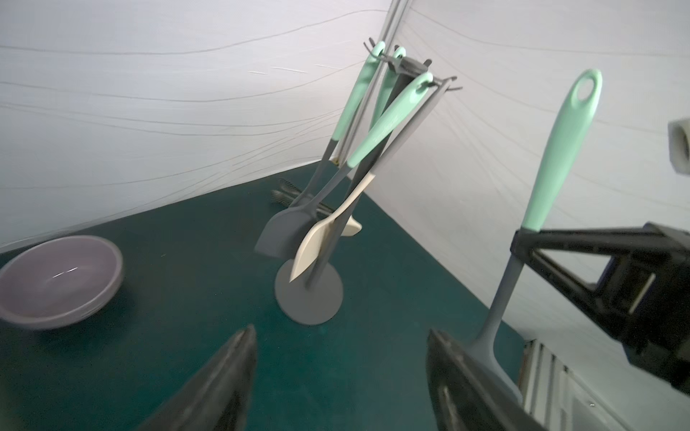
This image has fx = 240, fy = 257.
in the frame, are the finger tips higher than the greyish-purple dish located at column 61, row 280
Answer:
no
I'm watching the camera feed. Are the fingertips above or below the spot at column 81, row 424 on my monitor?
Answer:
above
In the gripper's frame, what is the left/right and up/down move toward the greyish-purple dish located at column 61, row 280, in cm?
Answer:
37.6 centimeters to the left / 13.9 centimeters down
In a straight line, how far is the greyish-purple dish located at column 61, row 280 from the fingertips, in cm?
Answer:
44.2 centimeters
